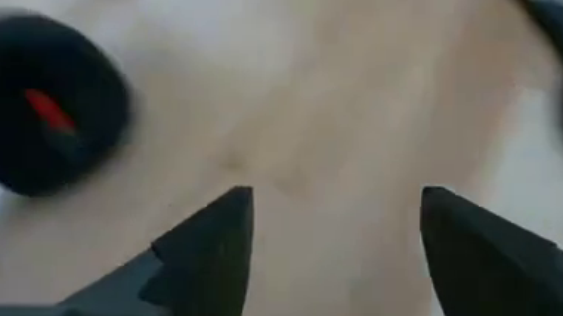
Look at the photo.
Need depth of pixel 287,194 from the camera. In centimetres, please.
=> 17.9
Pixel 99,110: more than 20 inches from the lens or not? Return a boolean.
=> false
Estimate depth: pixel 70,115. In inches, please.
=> 7.1
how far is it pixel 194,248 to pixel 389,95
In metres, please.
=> 0.145
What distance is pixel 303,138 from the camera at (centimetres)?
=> 19.3
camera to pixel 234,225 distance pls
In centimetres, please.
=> 8.6
